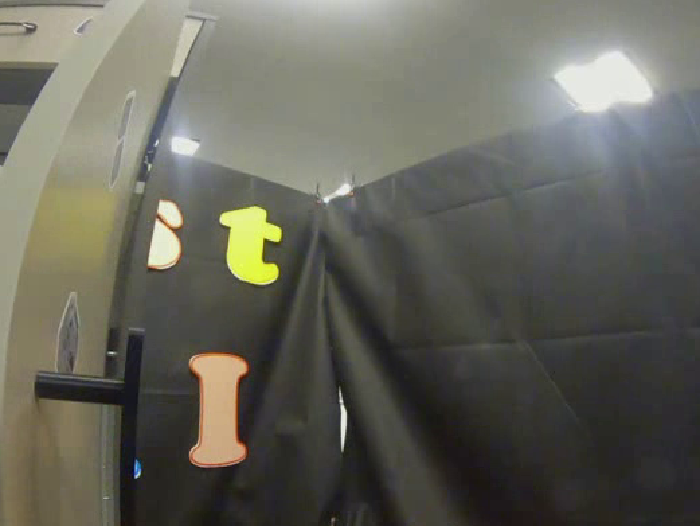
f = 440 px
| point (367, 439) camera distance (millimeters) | 999 |
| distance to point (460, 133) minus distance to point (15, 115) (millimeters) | 958 |
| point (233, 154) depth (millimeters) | 1353 |
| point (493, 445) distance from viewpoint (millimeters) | 743 |
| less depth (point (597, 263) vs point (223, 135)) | point (597, 263) |
